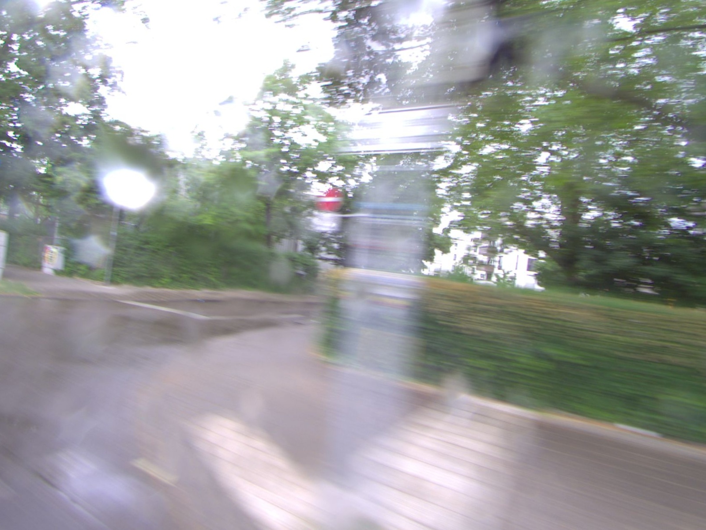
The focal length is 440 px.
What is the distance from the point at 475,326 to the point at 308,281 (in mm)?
19530

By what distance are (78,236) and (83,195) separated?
75.8 inches

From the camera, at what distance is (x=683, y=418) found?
16.6ft

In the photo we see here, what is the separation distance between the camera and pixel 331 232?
1048 centimetres

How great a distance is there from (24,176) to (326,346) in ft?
58.9

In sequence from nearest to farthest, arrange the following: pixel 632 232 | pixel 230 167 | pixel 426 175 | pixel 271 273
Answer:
pixel 426 175 < pixel 632 232 < pixel 230 167 < pixel 271 273

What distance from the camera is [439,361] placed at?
6.36m

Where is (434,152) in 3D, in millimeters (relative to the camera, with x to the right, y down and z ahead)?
(416, -556, 2282)

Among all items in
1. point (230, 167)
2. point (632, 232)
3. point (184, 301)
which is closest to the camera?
point (184, 301)

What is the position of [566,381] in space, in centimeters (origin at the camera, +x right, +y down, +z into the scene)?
(272, 144, 566)

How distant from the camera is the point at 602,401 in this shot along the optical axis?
547cm

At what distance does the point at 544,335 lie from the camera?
576 cm

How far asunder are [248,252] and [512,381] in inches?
652

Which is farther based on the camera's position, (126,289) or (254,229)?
(254,229)

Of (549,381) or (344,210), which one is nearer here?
(549,381)

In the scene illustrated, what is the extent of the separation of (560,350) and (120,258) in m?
14.8

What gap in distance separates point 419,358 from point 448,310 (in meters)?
0.83

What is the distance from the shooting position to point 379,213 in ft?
96.3

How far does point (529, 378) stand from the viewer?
5786 millimetres

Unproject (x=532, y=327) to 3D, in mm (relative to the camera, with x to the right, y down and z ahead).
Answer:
(2344, 787, 5805)

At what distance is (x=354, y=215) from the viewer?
27.2m

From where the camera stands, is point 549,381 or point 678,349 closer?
point 678,349

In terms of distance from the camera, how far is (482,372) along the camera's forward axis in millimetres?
6004
